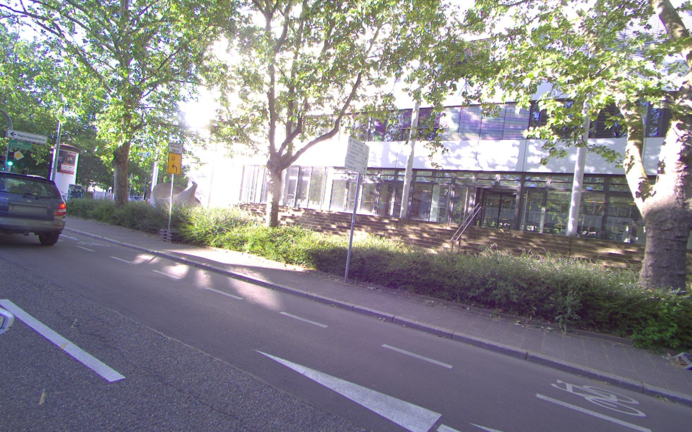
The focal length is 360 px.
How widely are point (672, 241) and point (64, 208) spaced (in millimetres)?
13435

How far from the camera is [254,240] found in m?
11.4

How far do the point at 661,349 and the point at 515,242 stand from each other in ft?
28.5

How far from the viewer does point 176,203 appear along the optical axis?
15.8 metres

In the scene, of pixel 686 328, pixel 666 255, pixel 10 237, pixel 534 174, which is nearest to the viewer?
pixel 686 328

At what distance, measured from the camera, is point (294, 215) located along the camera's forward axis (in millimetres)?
20676

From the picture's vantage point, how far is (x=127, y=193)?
57.1ft

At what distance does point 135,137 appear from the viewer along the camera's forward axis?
738 inches

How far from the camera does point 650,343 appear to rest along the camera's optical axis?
242 inches

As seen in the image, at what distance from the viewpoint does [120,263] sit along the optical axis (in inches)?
333

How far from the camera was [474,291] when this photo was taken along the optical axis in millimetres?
7812

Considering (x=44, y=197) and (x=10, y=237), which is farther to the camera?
(x=10, y=237)

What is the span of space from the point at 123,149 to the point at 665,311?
2002 cm

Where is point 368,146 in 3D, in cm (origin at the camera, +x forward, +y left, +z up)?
(933, -55, 199)

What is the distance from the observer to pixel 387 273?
8.92 metres

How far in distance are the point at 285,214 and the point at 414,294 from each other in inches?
542

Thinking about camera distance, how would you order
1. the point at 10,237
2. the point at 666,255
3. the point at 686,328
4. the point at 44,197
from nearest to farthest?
the point at 686,328
the point at 666,255
the point at 44,197
the point at 10,237

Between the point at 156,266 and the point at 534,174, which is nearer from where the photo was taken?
the point at 156,266

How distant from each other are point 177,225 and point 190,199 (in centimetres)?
307

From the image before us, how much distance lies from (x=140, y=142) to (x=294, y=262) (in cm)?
1319

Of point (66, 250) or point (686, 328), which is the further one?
point (66, 250)

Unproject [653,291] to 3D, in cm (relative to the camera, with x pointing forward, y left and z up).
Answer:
(662, -569, -118)

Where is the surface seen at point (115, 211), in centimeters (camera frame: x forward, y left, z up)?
(1616, 1053, 64)
